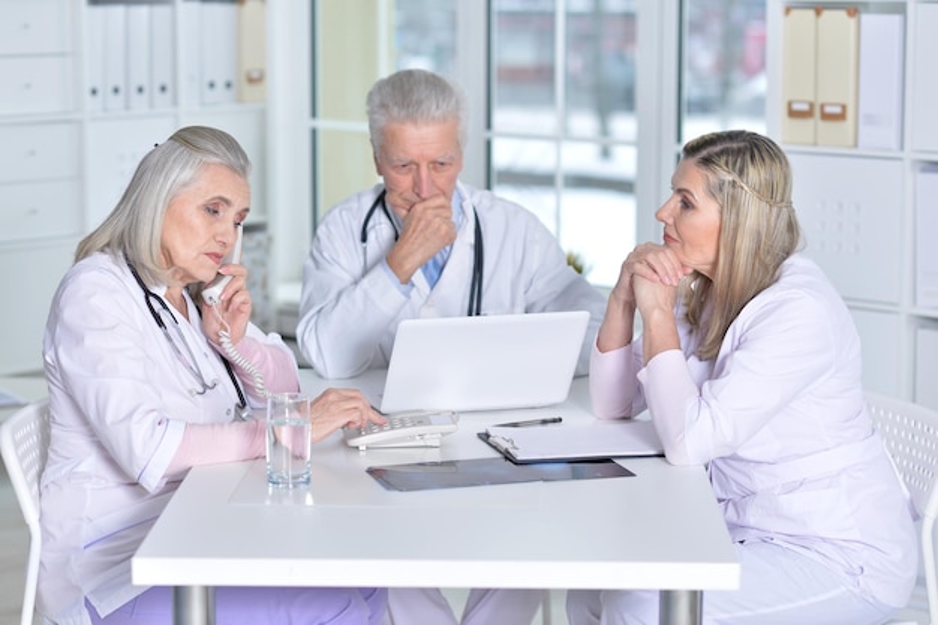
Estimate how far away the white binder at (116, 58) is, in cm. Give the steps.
Opposite edges: (114, 5), (115, 110)
Actual size: about 36.9 cm
Size in pixels = sqrt((115 - 114)^2 + (110 - 5)^2) = 105 px
Focal length: about 2390 px
Depth = focal length * actual size / size in pixels = 2390 * 36.9 / 105 = 839.9 cm
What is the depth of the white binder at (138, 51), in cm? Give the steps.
Opposite edges: (138, 5), (138, 109)
Actual size: about 37.1 cm
Size in pixels = 109 - 5 = 104 px
Depth = focal length * actual size / size in pixels = 2390 * 37.1 / 104 = 852.6 cm
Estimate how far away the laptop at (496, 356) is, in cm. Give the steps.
Opposite edges: (387, 368), (579, 358)
Actual size: about 32.8 cm
Size in pixels = sqrt((579 - 387)^2 + (368 - 358)^2) = 192 px
Depth = focal length * actual size / size in pixels = 2390 * 32.8 / 192 = 408.3 cm
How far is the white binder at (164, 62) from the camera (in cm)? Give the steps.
Opposite edges: (162, 5), (162, 108)
Actual size: about 37.5 cm
Size in pixels = 108 - 5 = 103 px
Depth = focal length * actual size / size in pixels = 2390 * 37.5 / 103 = 870.1 cm
